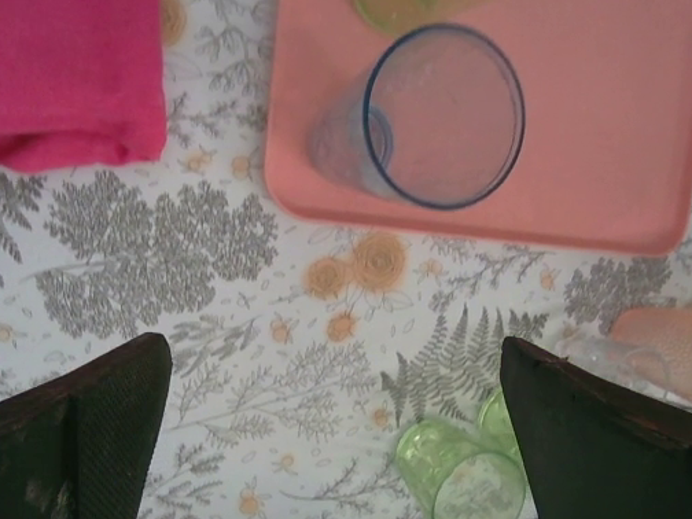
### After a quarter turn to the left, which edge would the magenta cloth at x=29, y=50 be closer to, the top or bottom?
bottom

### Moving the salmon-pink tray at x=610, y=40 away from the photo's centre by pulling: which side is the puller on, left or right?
right

